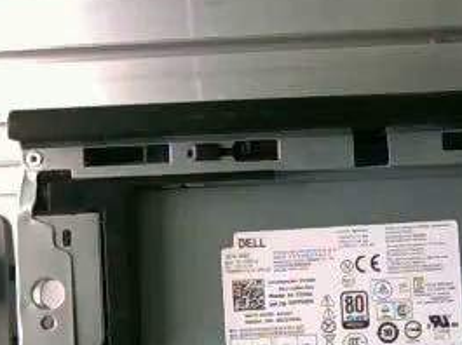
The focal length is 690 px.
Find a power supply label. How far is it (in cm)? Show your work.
Pixel: (347, 290)
Edges: (223, 299), (461, 285)
Size in the image = sqrt((461 - 223)^2 + (299 - 285)^2) = 238 px
True size ≈ 7.7 cm
Distance from the camera = focal length * true size / size in the image = 690 * 7.7 / 238 = 22.3 cm
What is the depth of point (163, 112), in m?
0.212
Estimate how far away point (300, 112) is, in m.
0.213
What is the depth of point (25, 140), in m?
0.210
